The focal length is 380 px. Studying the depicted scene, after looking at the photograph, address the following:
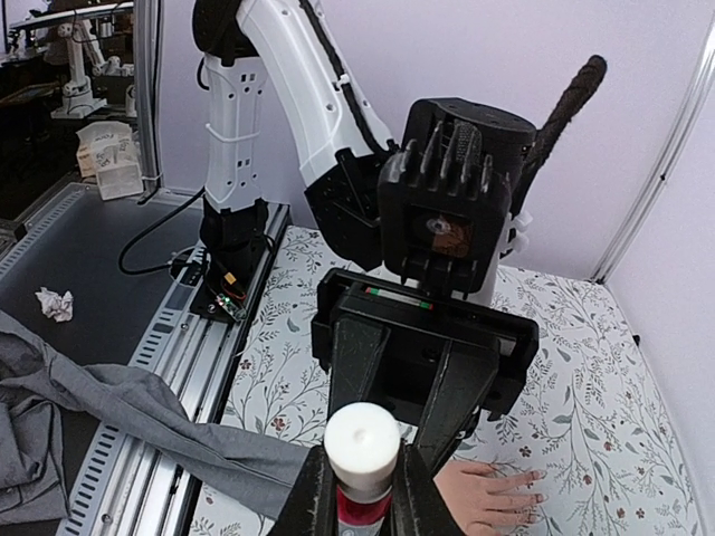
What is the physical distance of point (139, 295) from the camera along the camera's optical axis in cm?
50.4

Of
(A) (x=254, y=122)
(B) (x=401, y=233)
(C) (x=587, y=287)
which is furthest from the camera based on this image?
(C) (x=587, y=287)

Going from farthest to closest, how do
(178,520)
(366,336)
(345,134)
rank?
(178,520)
(345,134)
(366,336)

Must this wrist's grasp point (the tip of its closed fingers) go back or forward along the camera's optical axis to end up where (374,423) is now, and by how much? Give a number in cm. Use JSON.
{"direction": "back", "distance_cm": 2.3}

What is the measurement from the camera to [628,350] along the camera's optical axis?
589 mm

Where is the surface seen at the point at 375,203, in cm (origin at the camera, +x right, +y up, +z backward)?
(1.1, 4.2, -25.6)

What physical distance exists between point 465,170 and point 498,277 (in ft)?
2.124

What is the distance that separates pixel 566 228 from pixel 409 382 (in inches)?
28.39

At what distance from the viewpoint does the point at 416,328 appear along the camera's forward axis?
0.144 metres

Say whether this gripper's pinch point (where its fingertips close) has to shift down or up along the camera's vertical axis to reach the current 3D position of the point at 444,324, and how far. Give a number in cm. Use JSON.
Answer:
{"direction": "up", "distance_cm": 2.9}

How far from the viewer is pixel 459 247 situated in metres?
0.107

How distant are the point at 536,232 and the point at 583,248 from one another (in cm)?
13.4

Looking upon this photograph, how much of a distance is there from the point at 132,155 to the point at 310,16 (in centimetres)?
59.1

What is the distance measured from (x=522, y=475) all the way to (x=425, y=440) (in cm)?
35.5

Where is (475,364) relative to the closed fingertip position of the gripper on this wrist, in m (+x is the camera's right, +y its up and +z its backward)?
(0.041, 0.016, -0.039)

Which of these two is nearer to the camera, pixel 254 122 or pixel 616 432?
pixel 254 122

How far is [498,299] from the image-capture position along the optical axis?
2.104 ft

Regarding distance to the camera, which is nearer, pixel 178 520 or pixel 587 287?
pixel 178 520

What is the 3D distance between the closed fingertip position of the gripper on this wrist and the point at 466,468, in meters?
0.355

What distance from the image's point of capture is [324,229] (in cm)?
27.8

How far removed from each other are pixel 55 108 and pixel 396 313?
4.675ft

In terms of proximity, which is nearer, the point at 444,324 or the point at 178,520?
the point at 444,324

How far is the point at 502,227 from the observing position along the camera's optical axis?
0.095 m

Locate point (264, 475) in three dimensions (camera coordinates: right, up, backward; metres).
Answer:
(-0.090, -0.199, -0.318)

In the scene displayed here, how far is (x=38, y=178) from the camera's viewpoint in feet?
6.641

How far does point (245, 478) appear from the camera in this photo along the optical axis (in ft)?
1.040

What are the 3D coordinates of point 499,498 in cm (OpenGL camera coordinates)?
(15.5, -25.6, -34.6)
